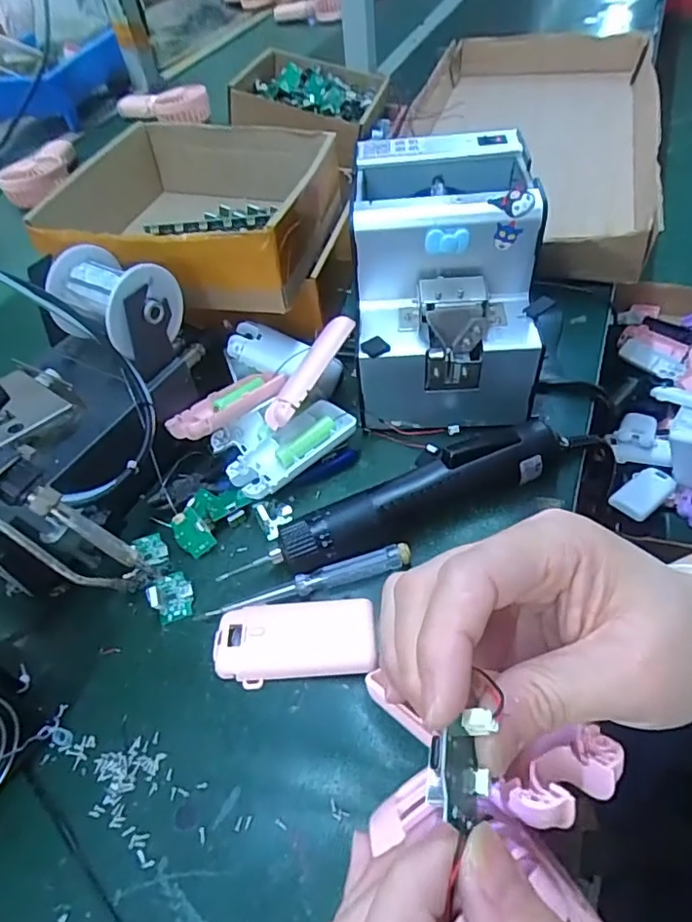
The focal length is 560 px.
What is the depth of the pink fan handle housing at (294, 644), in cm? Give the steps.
Edge pixels: (212, 653), (375, 635)
Real size parallel to the image plane ≈ 9.7 cm
Apparent size = √((375 − 212)² + (653 − 635)²) = 164 px
Distance from the camera = focal length × real size / apparent size = 560 × 9.7 / 164 = 33.1 cm
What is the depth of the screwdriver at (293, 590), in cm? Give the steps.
Edge pixels: (195, 618), (410, 550)
Real size parallel to the image plane ≈ 14.3 cm
Apparent size = √((410 − 195)² + (618 − 550)²) = 225 px
Distance from the camera = focal length × real size / apparent size = 560 × 14.3 / 225 = 35.6 cm
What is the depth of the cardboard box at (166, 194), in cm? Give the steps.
Edge pixels: (27, 215), (329, 237)
Real size parallel to the image plane ≈ 26.1 cm
Apparent size = √((329 − 27)² + (237 − 215)²) = 303 px
Distance from the camera = focal length × real size / apparent size = 560 × 26.1 / 303 = 48.2 cm
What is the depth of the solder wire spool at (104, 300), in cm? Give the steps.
Edge pixels: (46, 280), (182, 322)
Real size parallel to the image plane ≈ 9.9 cm
Apparent size = √((182 − 46)² + (322 − 280)²) = 142 px
Distance from the camera = focal length × real size / apparent size = 560 × 9.9 / 142 = 39.0 cm
